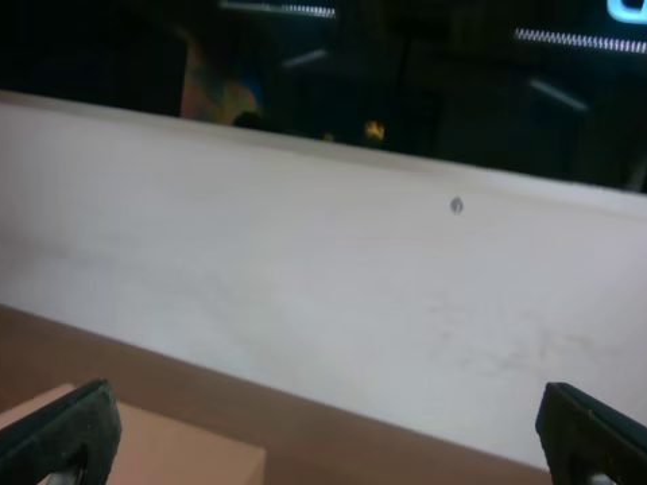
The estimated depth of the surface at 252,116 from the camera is 27.2in.
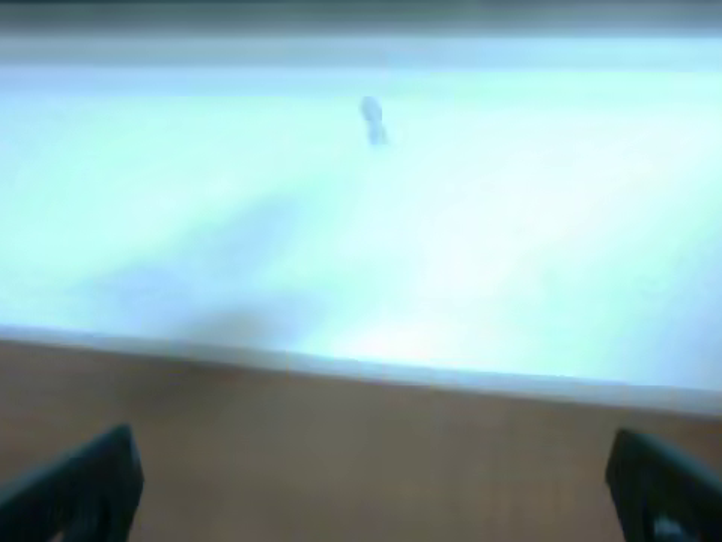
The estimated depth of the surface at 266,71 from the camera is 14.2in.
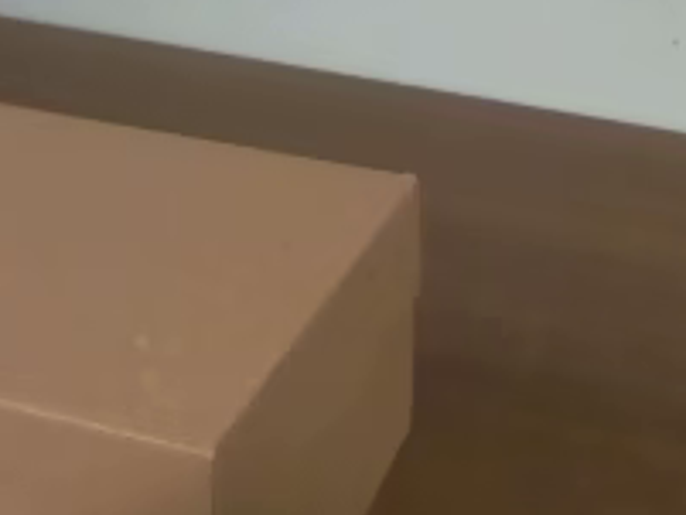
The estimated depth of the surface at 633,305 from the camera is 17.8in.
